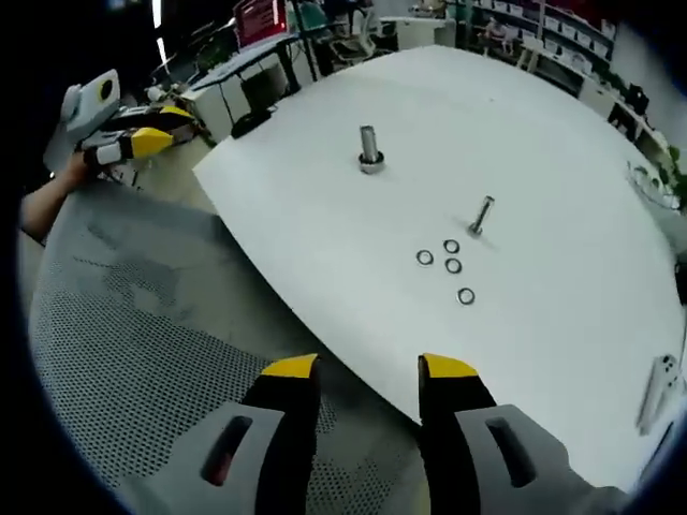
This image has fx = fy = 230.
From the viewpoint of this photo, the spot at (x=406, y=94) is 0.41 metres away.
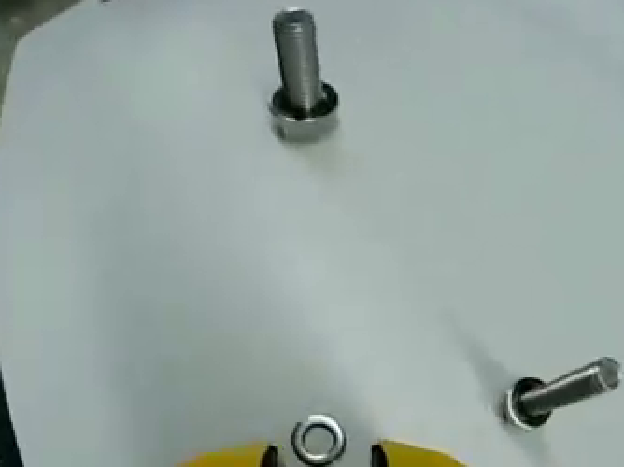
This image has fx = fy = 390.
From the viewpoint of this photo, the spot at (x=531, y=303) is 0.15 metres away.
